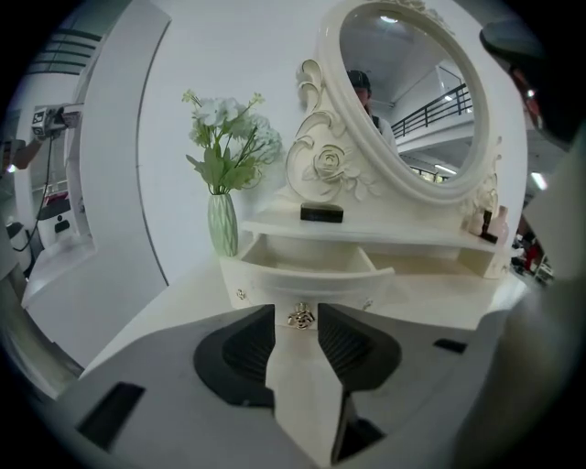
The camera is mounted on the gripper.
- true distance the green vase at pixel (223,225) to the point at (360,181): 279 mm.
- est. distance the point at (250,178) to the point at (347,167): 189 mm.
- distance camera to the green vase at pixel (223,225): 230 mm.
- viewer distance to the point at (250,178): 231 mm.
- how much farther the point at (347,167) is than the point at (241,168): 50 mm.
